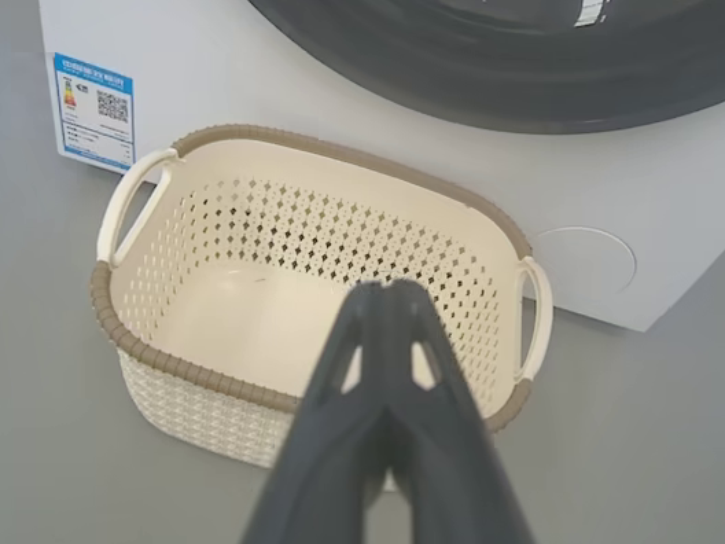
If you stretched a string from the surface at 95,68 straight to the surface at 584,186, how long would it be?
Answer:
39.3 centimetres
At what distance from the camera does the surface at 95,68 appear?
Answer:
51.9 centimetres
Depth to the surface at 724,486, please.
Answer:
57.1 centimetres
